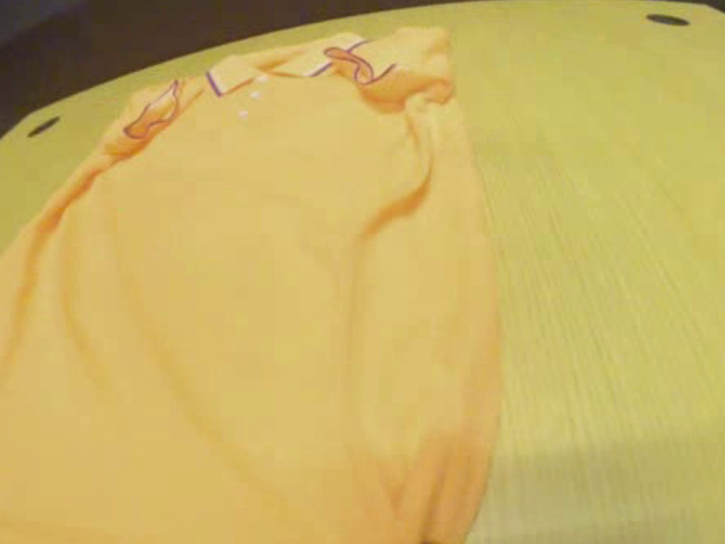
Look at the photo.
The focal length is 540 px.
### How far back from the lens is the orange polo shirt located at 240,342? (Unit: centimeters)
about 23 cm

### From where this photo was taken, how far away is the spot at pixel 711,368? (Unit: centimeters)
about 17 cm

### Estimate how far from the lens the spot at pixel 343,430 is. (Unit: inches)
about 7 in

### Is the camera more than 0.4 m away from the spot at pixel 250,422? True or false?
false

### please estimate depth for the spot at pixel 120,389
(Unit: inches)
about 9 in

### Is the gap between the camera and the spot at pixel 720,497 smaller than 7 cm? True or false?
false

